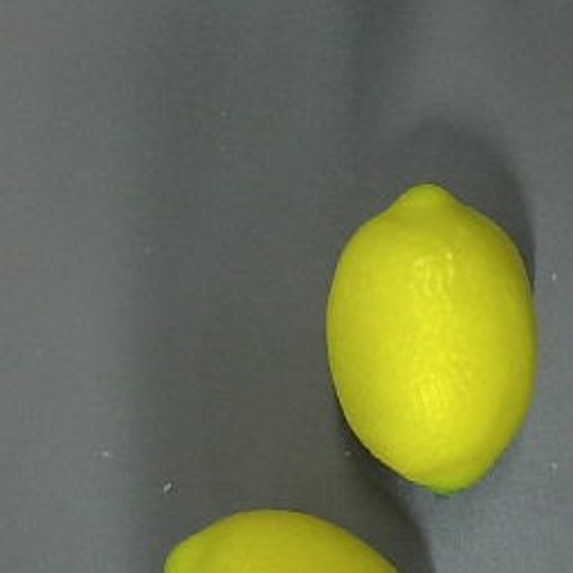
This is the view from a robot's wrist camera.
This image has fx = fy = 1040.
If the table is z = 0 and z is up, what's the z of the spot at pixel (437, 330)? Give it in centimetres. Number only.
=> 5.9
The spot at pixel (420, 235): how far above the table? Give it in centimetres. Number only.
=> 5.0
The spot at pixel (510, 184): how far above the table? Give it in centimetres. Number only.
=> 0.0
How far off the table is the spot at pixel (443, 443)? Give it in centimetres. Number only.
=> 5.7
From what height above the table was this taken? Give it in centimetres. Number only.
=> 35.3
